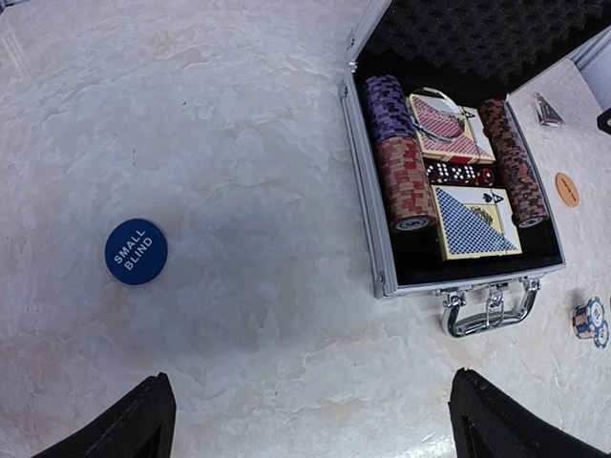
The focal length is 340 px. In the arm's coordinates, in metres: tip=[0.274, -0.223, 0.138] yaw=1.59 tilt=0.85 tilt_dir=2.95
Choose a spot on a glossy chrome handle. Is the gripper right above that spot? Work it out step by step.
Glossy chrome handle: pixel (490, 312)
Going straight down, the gripper lands at: (266, 374)
Gap right in the image ≈ 0.181 m
Gap up in the image ≈ 0.037 m
Image right, in the arm's axes = (cos(yaw), sin(yaw)) = (cos(1.59), sin(1.59)) = (-0.019, 1.000)
Image up, in the arm's axes = (-sin(yaw), cos(yaw)) = (-1.000, -0.019)
Move = gap right * image right + gap up * image up = 0.181 * (-0.019, 1.000) + 0.037 * (-1.000, -0.019) = (-0.040, 0.180) m
Goal = tip + move = (0.274, -0.223) + (-0.040, 0.180) = (0.234, -0.043) m
Distance to move = sqrt((-0.040)^2 + 0.180^2) = 0.184 m
Lined up (within 0.02 m)? 0.184 >= 0.02, so no
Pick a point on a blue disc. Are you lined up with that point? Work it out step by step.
Blue disc: pixel (136, 252)
Going straight down, the gripper lands at: (266, 374)
Gap right in the image ≈ -0.096 m
Gap up in the image ≈ 0.081 m
Image right, in the arm's axes = (cos(yaw), sin(yaw)) = (cos(1.59), sin(1.59)) = (-0.019, 1.000)
Image up, in the arm's axes = (-sin(yaw), cos(yaw)) = (-1.000, -0.019)
Move = gap right * image right + gap up * image up = -0.096 * (-0.019, 1.000) + 0.081 * (-1.000, -0.019) = (-0.079, -0.098) m
Goal = tip + move = (0.274, -0.223) + (-0.079, -0.098) = (0.195, -0.321) m
Distance to move = sqrt((-0.079)^2 + (-0.098)^2) = 0.126 m
Lined up (within 0.02 m)? 0.126 >= 0.02, so no
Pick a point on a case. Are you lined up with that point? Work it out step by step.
Case: pixel (368, 191)
Going straight down, the gripper lands at: (266, 374)
Gap right in the image ≈ 0.075 m
Gap up in the image ≈ 0.135 m
Image right, in the arm's axes = (cos(yaw), sin(yaw)) = (cos(1.59), sin(1.59)) = (-0.019, 1.000)
Image up, in the arm's axes = (-sin(yaw), cos(yaw)) = (-1.000, -0.019)
Move = gap right * image right + gap up * image up = 0.075 * (-0.019, 1.000) + 0.135 * (-1.000, -0.019) = (-0.136, 0.072) m
Goal = tip + move = (0.274, -0.223) + (-0.136, 0.072) = (0.138, -0.151) m
Distance to move = sqrt((-0.136)^2 + 0.072^2) = 0.154 m
Lined up (within 0.02 m)? 0.154 >= 0.02, so no
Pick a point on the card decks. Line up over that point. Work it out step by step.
Card decks: pixel (473, 221)
Going straight down, the gripper lands at: (266, 374)
Gap right in the image ≈ 0.167 m
Gap up in the image ≈ 0.113 m
Image right, in the arm's axes = (cos(yaw), sin(yaw)) = (cos(1.59), sin(1.59)) = (-0.019, 1.000)
Image up, in the arm's axes = (-sin(yaw), cos(yaw)) = (-1.000, -0.019)
Move = gap right * image right + gap up * image up = 0.167 * (-0.019, 1.000) + 0.113 * (-1.000, -0.019) = (-0.116, 0.165) m
Goal = tip + move = (0.274, -0.223) + (-0.116, 0.165) = (0.158, -0.058) m
Distance to move = sqrt((-0.116)^2 + 0.165^2) = 0.202 m
Lined up before the move (within 0.02 m)? 0.202 >= 0.02, so no
